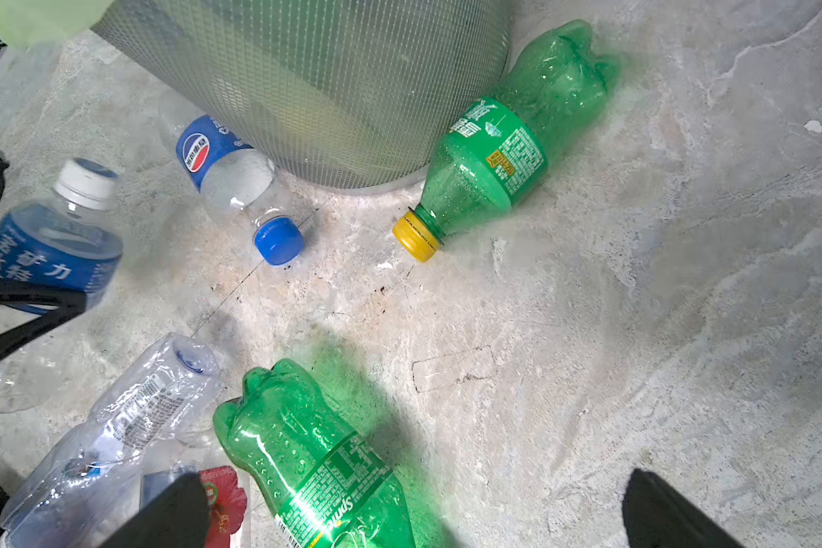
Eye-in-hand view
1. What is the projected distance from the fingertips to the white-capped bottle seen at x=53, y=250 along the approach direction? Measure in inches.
6.7 inches
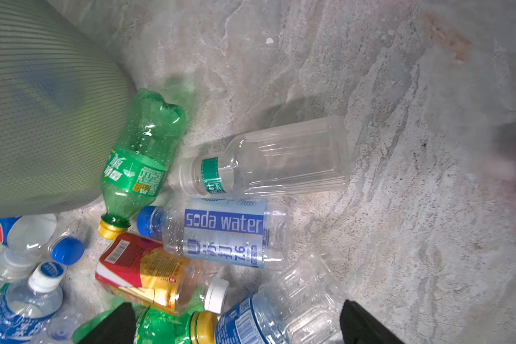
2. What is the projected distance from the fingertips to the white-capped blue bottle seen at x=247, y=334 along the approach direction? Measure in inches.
2.0 inches
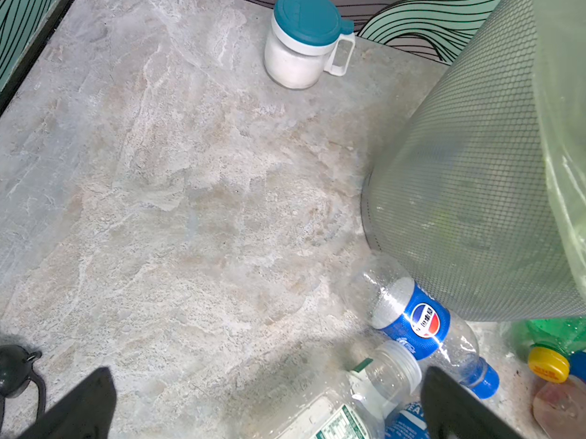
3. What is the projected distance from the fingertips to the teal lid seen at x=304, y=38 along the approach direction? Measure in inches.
13.5 inches
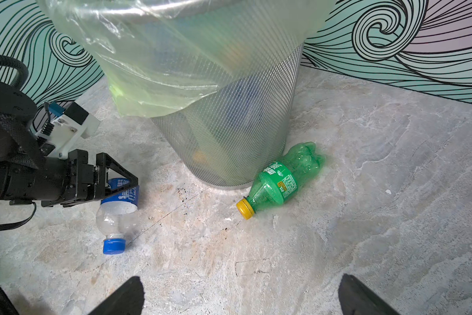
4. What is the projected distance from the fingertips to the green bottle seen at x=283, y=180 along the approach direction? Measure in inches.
8.0 inches
